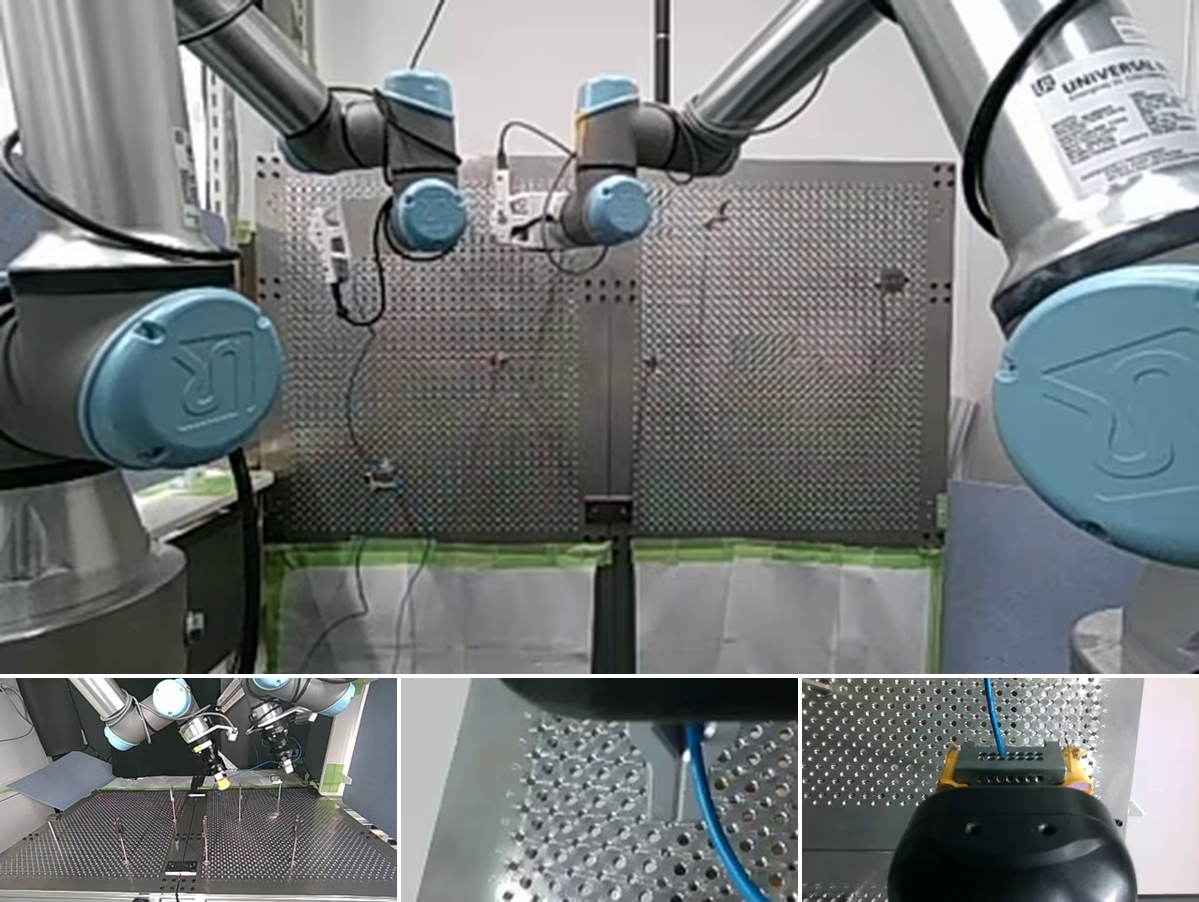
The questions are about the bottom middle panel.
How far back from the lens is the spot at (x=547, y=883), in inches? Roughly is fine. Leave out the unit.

18

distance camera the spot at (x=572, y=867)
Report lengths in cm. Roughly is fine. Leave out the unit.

45

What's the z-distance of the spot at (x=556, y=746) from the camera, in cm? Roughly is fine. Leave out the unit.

48

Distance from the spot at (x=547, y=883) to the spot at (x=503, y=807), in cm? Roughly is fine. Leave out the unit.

6

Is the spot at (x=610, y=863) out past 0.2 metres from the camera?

Yes.

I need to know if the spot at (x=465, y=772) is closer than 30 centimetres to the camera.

No.

